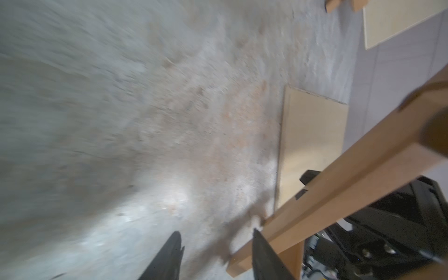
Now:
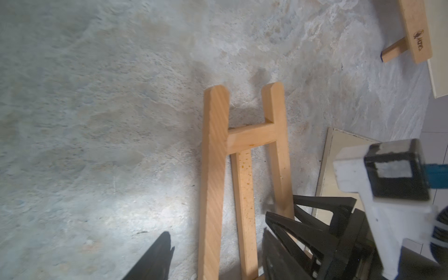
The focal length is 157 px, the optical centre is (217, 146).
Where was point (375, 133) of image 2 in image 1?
[322, 89]
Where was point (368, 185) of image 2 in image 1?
moved
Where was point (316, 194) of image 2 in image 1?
[279, 158]
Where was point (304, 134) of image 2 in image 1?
[262, 96]
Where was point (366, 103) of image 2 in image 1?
[315, 58]
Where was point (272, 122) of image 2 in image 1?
moved
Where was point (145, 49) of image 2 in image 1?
out of view
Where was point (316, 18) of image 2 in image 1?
out of view
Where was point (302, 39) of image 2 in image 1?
out of view
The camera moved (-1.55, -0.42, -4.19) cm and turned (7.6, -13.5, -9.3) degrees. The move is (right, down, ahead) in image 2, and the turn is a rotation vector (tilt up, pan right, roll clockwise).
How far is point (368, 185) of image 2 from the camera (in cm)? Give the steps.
Match in image 1: it moved, so can't triangulate
Depth by eye ≈ 11.8 cm
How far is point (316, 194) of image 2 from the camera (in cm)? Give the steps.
Match in image 1: (279, 158)
Lens distortion: small
With the camera's turn undone = (279, 158) rotated by (-7.6, 13.5, 9.3) degrees = (324, 197)
Parallax in x = 324 - 316 = 8 px, too small to triangulate
Depth by eye ≈ 26.3 cm
